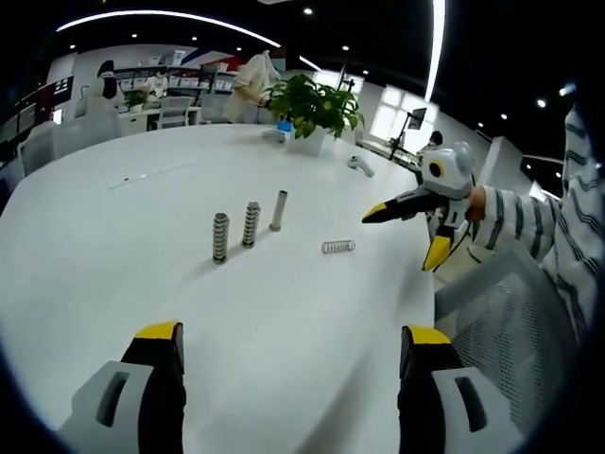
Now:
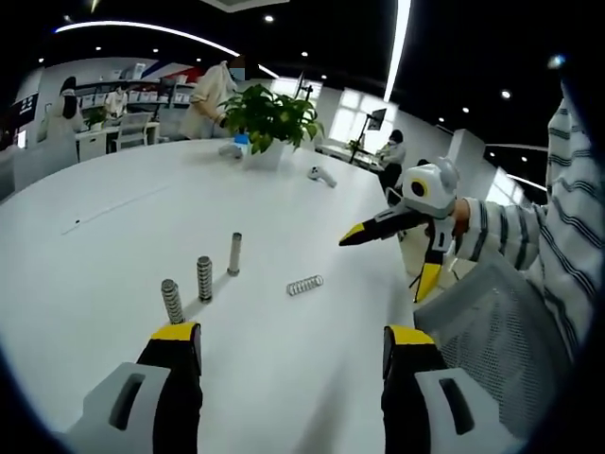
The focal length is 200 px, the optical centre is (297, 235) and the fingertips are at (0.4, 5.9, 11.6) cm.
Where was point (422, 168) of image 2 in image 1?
[439, 151]
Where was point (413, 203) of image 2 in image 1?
[431, 185]
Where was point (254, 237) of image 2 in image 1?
[294, 208]
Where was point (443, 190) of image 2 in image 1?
[459, 173]
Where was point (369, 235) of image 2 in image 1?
[390, 214]
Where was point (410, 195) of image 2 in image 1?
[428, 176]
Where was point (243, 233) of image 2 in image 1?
[288, 192]
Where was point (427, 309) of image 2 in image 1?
[447, 290]
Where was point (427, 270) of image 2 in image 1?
[437, 242]
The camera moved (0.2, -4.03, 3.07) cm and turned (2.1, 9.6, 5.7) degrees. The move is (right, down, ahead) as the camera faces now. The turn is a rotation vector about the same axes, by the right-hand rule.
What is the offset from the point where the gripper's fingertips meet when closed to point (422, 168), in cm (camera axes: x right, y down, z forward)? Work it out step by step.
Same point in image 1: (439, 151)
Lens distortion: too large to triangulate
Estimated depth ≈ 22.5 cm
Right of the camera ≈ 17.0 cm
Down from the camera ≈ -9.1 cm
From the fingertips = (right, down, depth) - fingertips = (17.0, -9.1, 22.5) - (0.4, 5.9, 11.6) = (16.6, -15.0, 10.9) cm
Is that point where the fingertips would close? no
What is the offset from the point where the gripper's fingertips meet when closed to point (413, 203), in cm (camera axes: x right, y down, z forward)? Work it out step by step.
Same point in image 1: (431, 185)
Lens distortion: too large to triangulate
Estimated depth ≈ 25.8 cm
Right of the camera ≈ 17.1 cm
Down from the camera ≈ -4.7 cm
From the fingertips = (right, down, depth) - fingertips = (17.1, -4.7, 25.8) - (0.4, 5.9, 11.6) = (16.7, -10.6, 14.2) cm
Is that point where the fingertips would close? no
